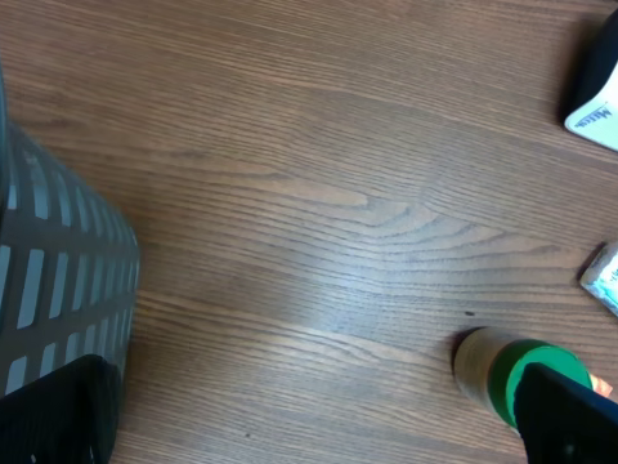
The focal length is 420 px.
the surface at x=379, y=373 camera distance - 35.9 cm
distance from the surface at x=192, y=288 to the surface at x=379, y=373 - 17.5 cm
the surface at x=404, y=190 range from camera - 37.5 cm
front-most of the surface at x=192, y=288, the surface at x=39, y=201 - The surface at x=39, y=201
the surface at x=614, y=59 vs the surface at x=583, y=19 nearer camera - The surface at x=614, y=59
the surface at x=607, y=249 camera distance - 37.7 cm
